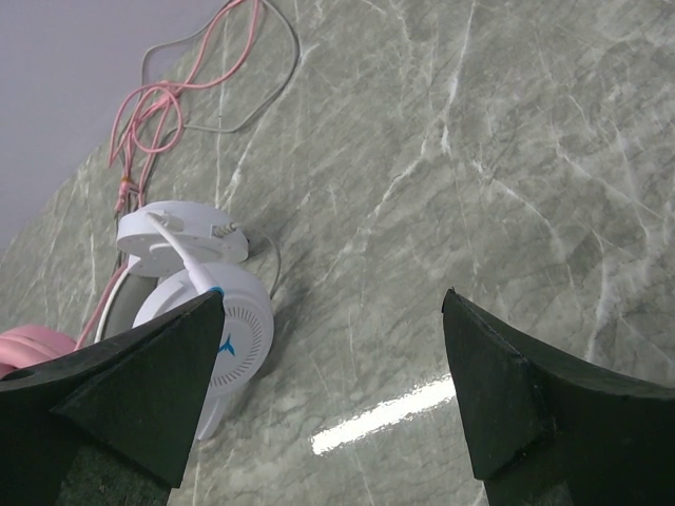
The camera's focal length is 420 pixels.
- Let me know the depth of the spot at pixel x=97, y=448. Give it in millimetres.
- It's about 76 millimetres away.
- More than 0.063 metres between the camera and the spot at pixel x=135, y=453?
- yes
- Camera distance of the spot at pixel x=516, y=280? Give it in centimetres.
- Looks like 23.1 centimetres.
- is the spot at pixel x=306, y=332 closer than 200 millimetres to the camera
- no
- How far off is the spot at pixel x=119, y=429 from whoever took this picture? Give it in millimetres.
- The camera is 83 millimetres from the spot at pixel x=119, y=429.
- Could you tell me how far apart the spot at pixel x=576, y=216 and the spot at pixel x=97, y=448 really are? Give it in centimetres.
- Just about 23.2 centimetres.
